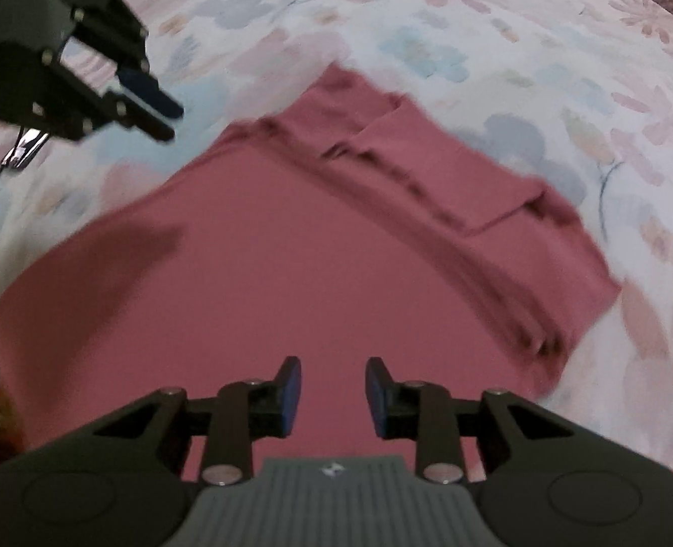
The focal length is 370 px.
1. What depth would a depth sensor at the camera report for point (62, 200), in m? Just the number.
0.290
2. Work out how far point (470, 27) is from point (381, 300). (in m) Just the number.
0.592
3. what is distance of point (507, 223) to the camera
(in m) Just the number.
0.312
